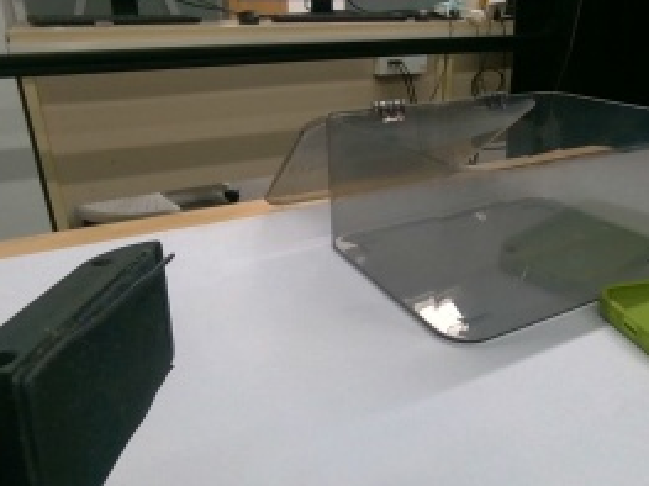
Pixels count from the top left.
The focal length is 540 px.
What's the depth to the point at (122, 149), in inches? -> 54.3 inches
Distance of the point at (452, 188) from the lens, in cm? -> 25.2 centimetres
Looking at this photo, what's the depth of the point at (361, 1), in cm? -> 181.8 centimetres
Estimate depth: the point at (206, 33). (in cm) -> 135.2 centimetres
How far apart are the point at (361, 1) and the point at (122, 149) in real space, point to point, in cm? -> 97.7 centimetres
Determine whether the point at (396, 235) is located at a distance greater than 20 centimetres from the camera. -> yes
